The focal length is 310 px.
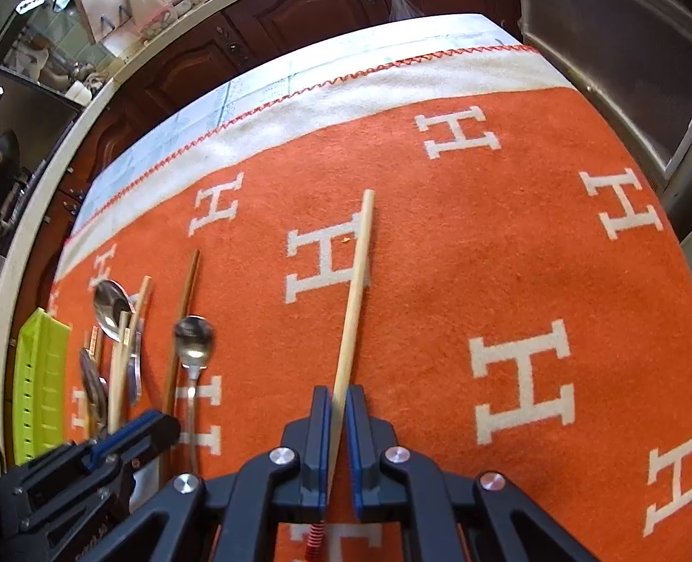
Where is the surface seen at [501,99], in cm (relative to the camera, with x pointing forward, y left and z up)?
(16.9, -10.7, 12.9)

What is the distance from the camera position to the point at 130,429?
12.1cm

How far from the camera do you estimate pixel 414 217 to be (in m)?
0.15

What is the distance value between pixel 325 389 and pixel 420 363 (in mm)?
42

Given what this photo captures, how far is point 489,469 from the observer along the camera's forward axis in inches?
3.85

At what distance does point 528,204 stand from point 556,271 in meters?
0.04

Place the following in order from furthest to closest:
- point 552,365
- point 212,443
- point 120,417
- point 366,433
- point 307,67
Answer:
point 307,67 > point 120,417 > point 212,443 > point 552,365 > point 366,433

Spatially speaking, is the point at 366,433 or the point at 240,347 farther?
the point at 240,347

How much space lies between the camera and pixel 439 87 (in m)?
0.19

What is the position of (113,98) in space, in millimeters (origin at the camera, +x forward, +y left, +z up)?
(542, 602, 511)

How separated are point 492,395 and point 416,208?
0.10m

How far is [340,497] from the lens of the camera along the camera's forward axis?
0.364 feet

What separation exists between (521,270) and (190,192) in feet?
0.81

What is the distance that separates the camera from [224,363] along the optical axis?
157mm

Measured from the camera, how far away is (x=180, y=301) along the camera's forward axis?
182mm

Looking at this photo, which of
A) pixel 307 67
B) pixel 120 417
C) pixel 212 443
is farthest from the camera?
pixel 307 67

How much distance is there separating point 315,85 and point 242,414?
0.26 m

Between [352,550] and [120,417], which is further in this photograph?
[120,417]

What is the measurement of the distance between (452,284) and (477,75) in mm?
178

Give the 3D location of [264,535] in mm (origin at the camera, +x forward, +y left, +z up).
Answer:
(44, 16, -50)

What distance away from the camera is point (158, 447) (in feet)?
0.41

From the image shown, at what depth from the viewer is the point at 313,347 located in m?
0.14

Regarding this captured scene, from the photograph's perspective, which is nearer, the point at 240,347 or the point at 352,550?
the point at 352,550
